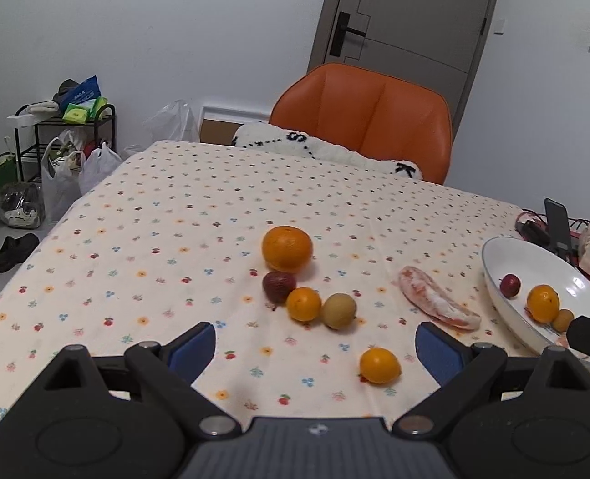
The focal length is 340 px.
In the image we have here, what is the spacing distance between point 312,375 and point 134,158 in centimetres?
38.9

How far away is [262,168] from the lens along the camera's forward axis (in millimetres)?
483

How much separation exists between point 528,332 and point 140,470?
29.2cm

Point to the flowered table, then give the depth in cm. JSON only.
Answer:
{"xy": [175, 197], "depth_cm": 36.8}

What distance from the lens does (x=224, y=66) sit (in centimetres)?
153.8

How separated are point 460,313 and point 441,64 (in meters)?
1.727

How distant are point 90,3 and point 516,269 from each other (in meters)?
2.131

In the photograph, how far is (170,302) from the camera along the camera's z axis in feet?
0.776

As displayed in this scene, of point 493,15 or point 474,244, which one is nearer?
point 474,244

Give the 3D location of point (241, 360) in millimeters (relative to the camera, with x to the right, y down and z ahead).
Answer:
(-36, 77, 208)

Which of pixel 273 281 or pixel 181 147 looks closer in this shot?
pixel 273 281

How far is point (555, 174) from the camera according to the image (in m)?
0.971

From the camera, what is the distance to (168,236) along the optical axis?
304 mm

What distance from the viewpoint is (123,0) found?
1280 millimetres

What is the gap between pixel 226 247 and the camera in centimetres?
30.6

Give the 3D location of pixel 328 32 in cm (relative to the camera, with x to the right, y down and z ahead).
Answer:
(14.8, -102.2, 143.9)

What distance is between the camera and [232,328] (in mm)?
229

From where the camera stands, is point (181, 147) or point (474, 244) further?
point (181, 147)
